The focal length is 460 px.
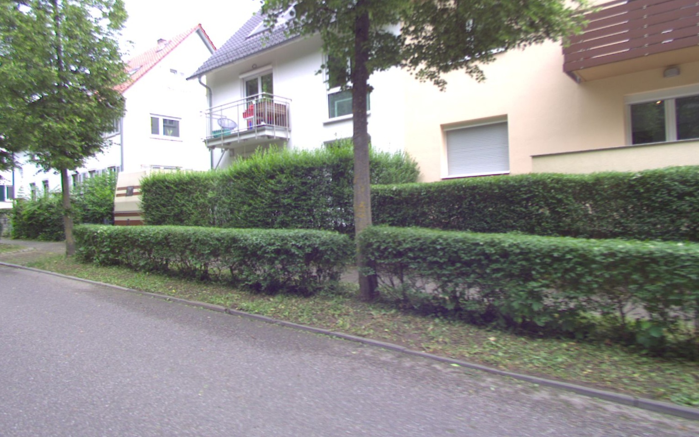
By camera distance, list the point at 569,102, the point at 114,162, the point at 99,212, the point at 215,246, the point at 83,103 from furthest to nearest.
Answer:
the point at 114,162
the point at 99,212
the point at 83,103
the point at 569,102
the point at 215,246

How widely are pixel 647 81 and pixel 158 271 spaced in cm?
1059

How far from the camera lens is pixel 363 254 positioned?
6104mm

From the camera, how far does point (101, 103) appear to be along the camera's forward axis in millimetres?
12649

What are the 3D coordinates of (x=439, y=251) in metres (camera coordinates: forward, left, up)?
(5.23, -1.01, -0.36)

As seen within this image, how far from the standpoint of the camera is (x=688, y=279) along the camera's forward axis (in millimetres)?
3792

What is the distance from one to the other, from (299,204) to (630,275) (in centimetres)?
811

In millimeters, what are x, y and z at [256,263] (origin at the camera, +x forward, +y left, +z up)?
(7648, 1568, -734)

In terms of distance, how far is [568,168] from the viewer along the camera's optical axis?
8.47 meters

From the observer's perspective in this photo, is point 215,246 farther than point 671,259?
Yes

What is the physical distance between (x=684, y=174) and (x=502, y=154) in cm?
504

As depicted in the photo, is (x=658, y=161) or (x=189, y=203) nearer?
(x=658, y=161)

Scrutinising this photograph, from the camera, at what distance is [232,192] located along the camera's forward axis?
42.0 feet

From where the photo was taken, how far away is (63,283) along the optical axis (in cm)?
955

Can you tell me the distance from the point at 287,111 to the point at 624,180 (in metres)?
10.8

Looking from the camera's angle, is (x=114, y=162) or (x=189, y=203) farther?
(x=114, y=162)

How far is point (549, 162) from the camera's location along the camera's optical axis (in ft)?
34.6

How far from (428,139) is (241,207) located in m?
5.36

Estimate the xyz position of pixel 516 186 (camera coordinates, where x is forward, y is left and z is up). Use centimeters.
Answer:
(799, -286, 55)

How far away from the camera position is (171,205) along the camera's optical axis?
14.7 metres

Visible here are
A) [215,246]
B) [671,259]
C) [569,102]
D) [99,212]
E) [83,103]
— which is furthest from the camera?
[99,212]

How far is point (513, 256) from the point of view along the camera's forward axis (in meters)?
4.80

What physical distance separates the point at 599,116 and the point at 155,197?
43.3 feet
